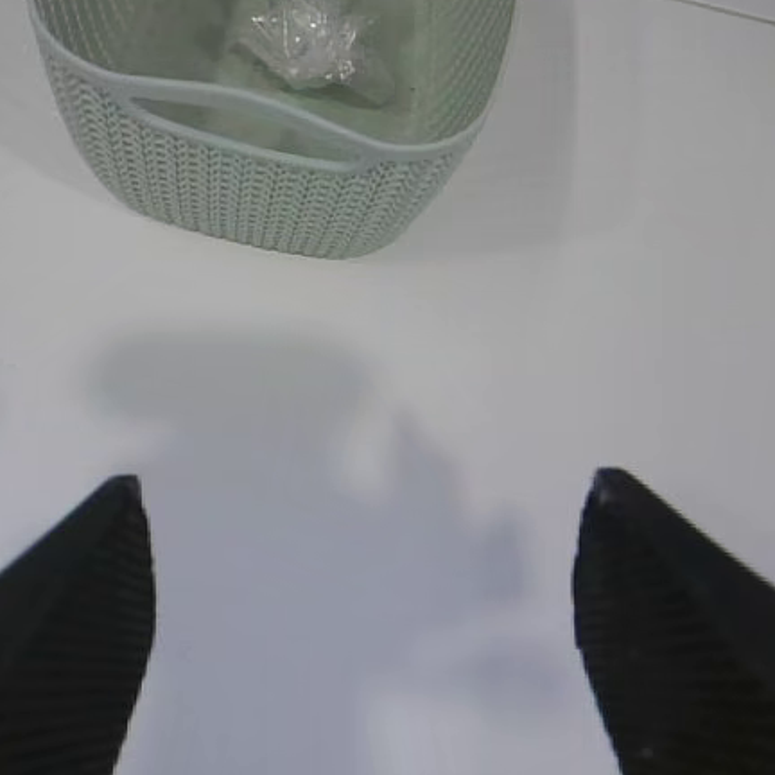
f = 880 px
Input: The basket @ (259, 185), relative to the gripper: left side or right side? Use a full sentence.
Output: The basket @ (259, 185) lies to the gripper's left.
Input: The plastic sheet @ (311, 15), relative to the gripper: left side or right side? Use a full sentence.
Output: The plastic sheet @ (311, 15) lies to the gripper's left.
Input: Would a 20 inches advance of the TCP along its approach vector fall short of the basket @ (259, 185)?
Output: No.
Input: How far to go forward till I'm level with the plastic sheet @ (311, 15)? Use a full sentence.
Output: The gripper's remaining advance to be level with the plastic sheet @ (311, 15) is 0.271 meters.
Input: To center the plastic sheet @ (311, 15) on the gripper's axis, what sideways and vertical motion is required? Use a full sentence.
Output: To center the plastic sheet @ (311, 15) on the tool axis, the gripper moves 0.015 meters left and 0.036 meters up.
